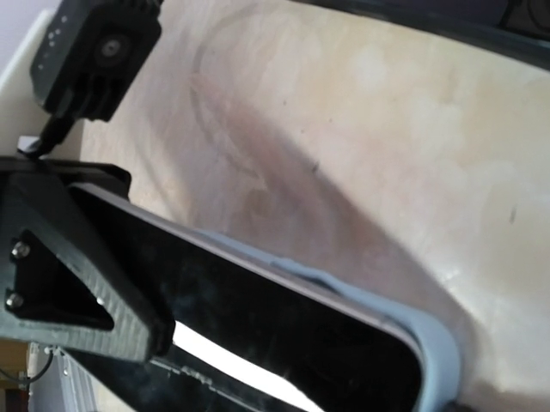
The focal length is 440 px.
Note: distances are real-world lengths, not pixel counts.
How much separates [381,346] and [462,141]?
5.4 cm

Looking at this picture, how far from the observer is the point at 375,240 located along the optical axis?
125 mm

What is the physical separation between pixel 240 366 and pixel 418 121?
8.5 centimetres

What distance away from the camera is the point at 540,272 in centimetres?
8.4

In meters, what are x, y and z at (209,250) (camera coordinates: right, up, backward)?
(-0.018, -0.013, -0.125)

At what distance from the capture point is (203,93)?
0.244 metres

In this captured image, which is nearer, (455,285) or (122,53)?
(455,285)

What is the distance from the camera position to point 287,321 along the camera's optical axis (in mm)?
111

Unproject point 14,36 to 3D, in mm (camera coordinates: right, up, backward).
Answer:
(-382, 253, -573)

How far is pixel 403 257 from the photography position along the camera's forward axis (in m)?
0.116

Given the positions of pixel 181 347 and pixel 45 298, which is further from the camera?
pixel 45 298

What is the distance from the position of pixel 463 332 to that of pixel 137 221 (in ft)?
0.333

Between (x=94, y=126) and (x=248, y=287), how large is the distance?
47.7 cm

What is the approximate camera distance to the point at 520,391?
83 mm

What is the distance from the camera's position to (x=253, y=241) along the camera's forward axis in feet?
0.589

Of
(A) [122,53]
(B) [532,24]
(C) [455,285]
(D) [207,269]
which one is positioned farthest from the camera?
(A) [122,53]

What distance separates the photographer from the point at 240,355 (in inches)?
4.68

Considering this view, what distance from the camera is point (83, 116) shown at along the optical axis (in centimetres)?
16.2

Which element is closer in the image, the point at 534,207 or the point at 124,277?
the point at 534,207

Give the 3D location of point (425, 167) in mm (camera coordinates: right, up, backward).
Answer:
(41, 10, -113)

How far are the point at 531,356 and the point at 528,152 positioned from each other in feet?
0.147

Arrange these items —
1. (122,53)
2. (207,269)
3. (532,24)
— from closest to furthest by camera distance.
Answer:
(532,24) → (207,269) → (122,53)

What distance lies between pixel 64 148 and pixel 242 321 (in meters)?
0.123
